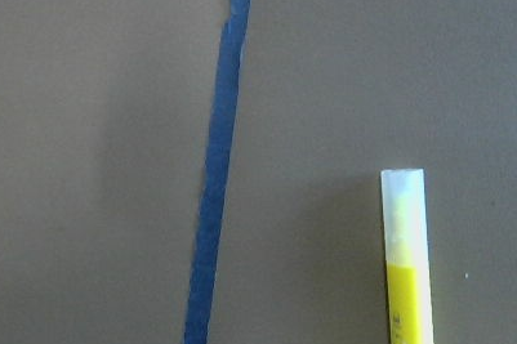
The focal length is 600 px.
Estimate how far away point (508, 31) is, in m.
0.232
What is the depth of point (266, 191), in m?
0.243
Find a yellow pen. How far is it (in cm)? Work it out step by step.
Location: (408, 317)
Opposite edges: (389, 309), (431, 306)
Apparent span = √((431 − 389)² + (309 − 306)²) = 42 px
Real span ≈ 1.6 cm
Depth = focal length × real span / apparent span = 600 × 1.6 / 42 = 22.9 cm
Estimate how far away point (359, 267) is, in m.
0.239
